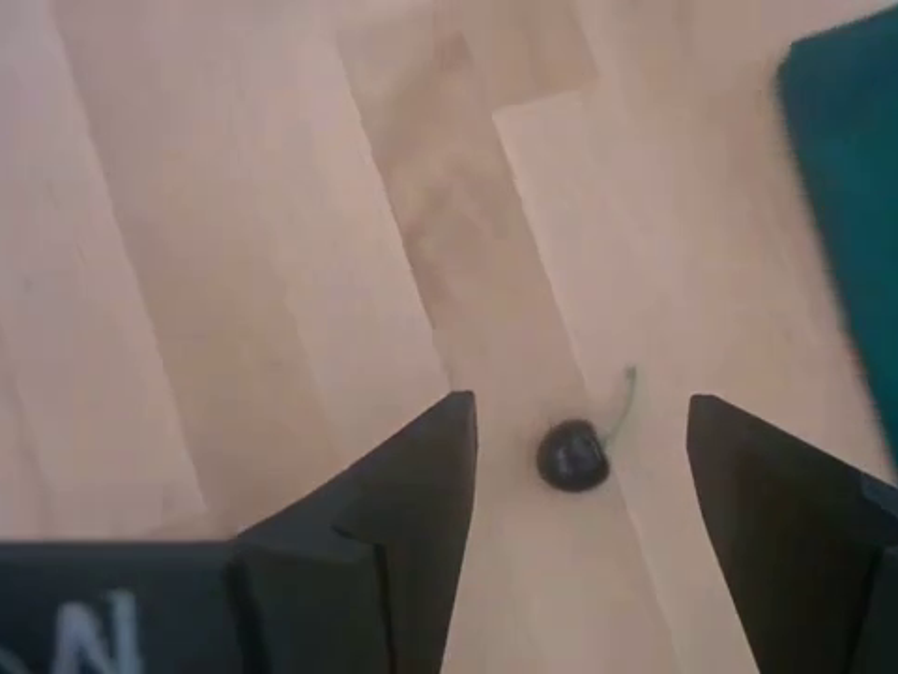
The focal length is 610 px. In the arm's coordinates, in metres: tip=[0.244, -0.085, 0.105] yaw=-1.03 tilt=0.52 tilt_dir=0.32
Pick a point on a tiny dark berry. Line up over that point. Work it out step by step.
Tiny dark berry: at (573, 455)
Where the gripper would land: (510, 433)
Gap right in the picture ~ 0.021 m
Gap up in the picture ~ -0.008 m
Picture right, in the arm's axes = (cos(yaw), sin(yaw)) = (cos(-1.03), sin(-1.03)) = (0.515, -0.857)
Picture up, in the arm's axes = (-sin(yaw), cos(yaw)) = (0.857, 0.515)
Move = gap right * picture right + gap up * picture up = 0.021 * (0.515, -0.857) + (-0.008) * (0.857, 0.515) = (0.004, -0.022) m
Target = tip + move = (0.244, -0.085) + (0.004, -0.022) = (0.248, -0.107) m
Length of the move = sqrt(0.004**2 + (-0.022)**2) = 0.022 m
Lined up before the move (within 0.02 m)? 0.022 >= 0.02, so no
